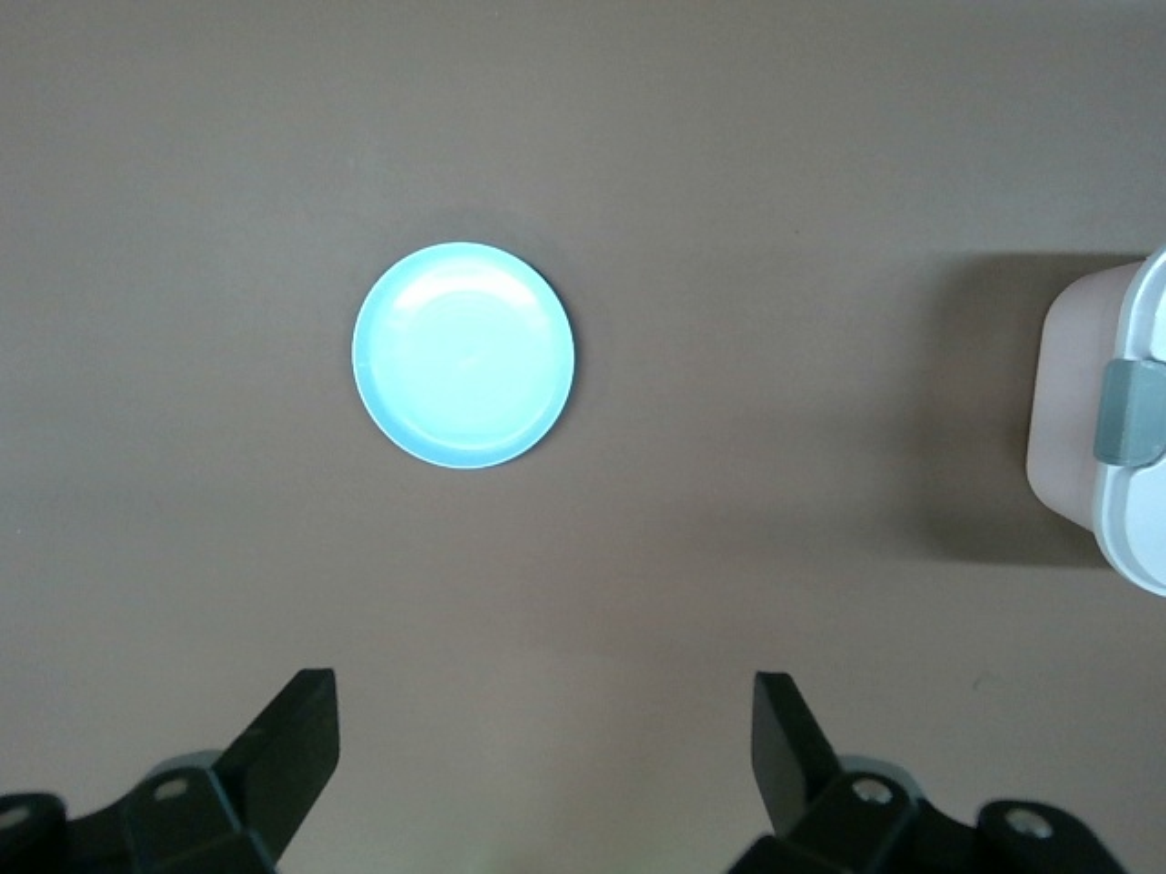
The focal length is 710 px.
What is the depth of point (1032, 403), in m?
0.576
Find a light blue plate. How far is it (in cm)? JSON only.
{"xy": [463, 346], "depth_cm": 58.9}
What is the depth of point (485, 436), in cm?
60.2
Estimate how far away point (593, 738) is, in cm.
64.7
